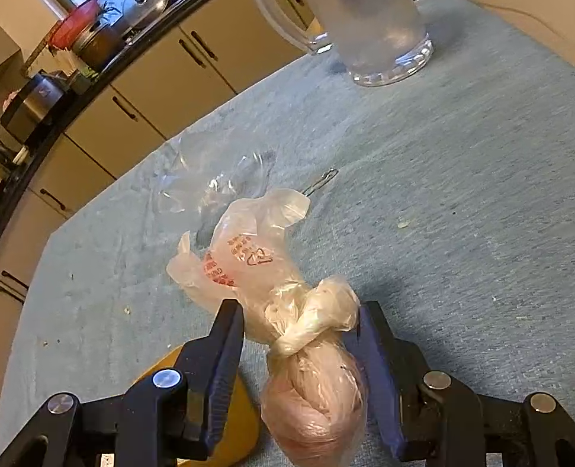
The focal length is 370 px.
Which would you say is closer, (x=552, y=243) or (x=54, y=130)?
(x=552, y=243)

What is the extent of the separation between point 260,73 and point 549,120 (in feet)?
4.07

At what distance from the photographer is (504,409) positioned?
67 mm

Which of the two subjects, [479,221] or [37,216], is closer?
[479,221]

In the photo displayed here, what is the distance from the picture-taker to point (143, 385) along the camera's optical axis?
2.95 inches

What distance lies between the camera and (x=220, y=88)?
1.29 meters

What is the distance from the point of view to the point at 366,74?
0.28 metres

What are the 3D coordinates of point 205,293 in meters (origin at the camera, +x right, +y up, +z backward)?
(-0.029, -0.021, -0.123)

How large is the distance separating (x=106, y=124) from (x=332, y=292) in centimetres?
152.6

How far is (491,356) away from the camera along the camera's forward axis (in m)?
0.13

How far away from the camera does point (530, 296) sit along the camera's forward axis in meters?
0.13

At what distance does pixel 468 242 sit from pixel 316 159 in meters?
0.13

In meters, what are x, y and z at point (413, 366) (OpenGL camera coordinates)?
(0.032, -0.034, -0.085)

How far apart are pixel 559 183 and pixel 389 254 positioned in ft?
0.33

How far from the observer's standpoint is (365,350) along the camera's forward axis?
10.3cm

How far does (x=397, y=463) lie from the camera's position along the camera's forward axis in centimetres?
12.3

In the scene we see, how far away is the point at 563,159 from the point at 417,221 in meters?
0.09

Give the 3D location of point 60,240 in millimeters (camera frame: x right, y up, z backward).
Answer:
(-366, -16, -504)

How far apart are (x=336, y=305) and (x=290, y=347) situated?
0.02 m

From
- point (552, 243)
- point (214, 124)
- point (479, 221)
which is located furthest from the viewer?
point (214, 124)

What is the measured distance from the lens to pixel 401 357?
88 mm

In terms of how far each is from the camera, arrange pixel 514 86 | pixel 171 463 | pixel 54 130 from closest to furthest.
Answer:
1. pixel 171 463
2. pixel 514 86
3. pixel 54 130

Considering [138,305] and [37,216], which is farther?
[37,216]
